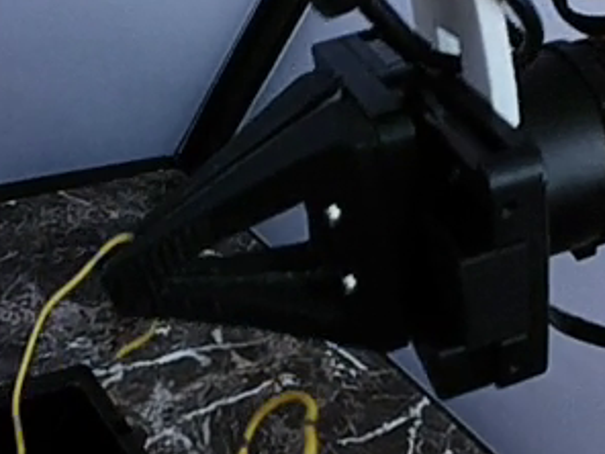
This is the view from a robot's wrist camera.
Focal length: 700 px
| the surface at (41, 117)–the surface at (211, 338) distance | 20.6 cm |
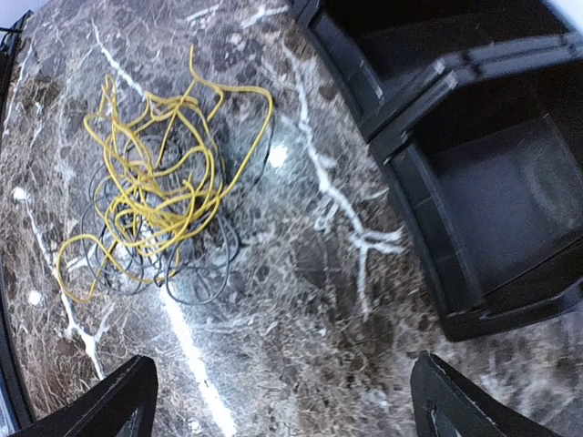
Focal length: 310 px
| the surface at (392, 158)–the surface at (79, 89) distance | 33.3 cm |
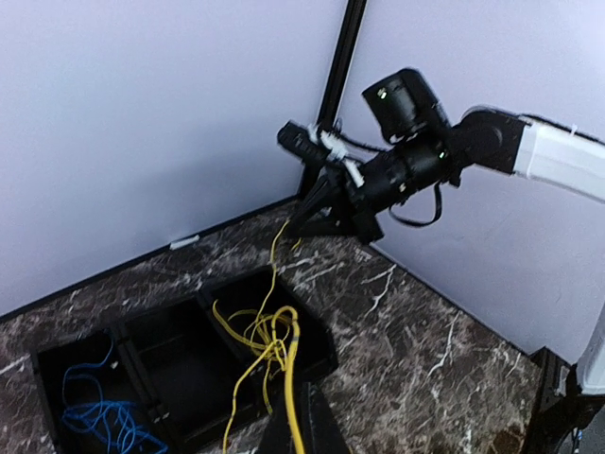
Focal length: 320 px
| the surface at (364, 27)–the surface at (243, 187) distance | 45.7 cm |
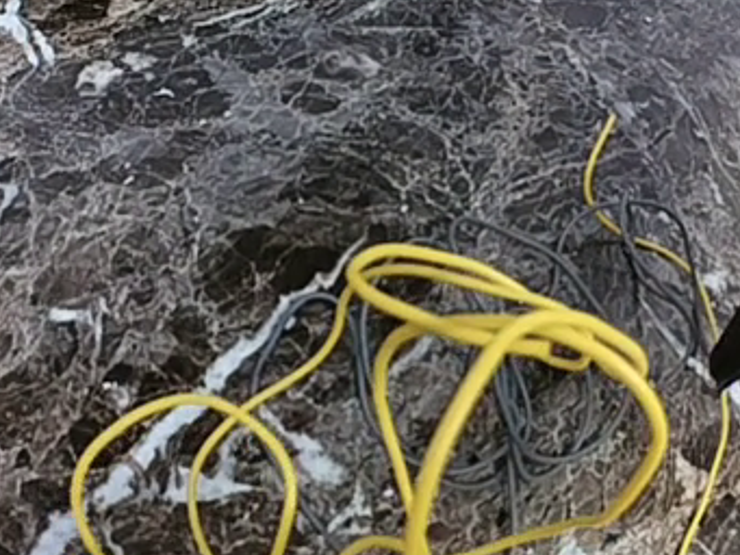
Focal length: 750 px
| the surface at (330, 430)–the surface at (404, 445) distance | 2.0 cm |
